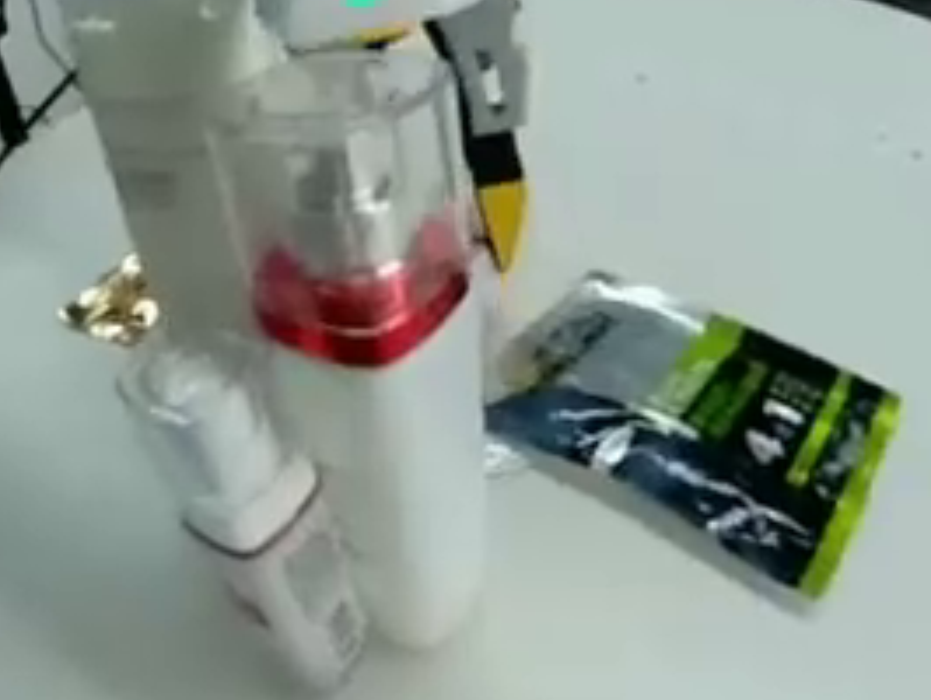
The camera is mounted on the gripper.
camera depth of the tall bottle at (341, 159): 11.7 cm
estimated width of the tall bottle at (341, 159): 4.3 cm
